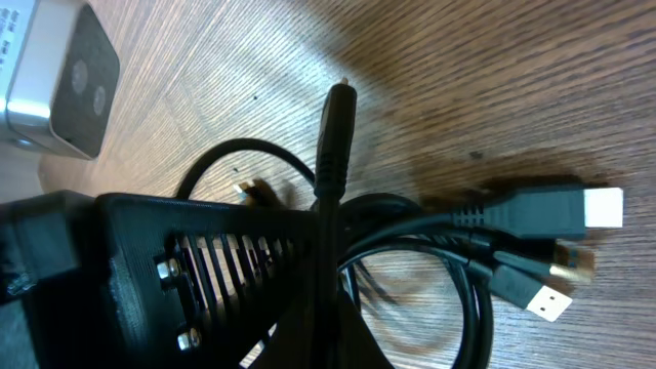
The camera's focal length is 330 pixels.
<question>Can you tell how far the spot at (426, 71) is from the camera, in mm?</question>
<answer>132 mm</answer>
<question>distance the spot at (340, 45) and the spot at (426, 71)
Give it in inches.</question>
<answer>1.7 in</answer>
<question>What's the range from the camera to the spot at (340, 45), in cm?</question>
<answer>15.2 cm</answer>
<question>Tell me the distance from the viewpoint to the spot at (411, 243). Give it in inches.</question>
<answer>5.5 in</answer>
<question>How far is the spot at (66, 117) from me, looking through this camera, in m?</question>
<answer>0.100 m</answer>
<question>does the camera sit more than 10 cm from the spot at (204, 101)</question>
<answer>Yep</answer>
